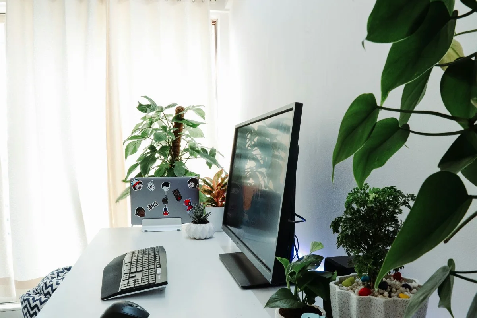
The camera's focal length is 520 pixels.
I'm checking: the white ceramic pot at column 200, row 231 further than 3 m from the camera?
Answer: No
I need to know which is nearer the camera, the wireless keyboard or the point at column 165, row 41.
Answer: The wireless keyboard
How far away from the viewer does the laptop sit in m?
Answer: ~2.13 m
how much deeper in the frame is the point at column 23, row 82 than the point at column 377, row 28
(Unit: m)
Answer: ~2.14 m
Is the black computer monitor more in the foreground than the point at column 69, row 90?
Answer: Yes
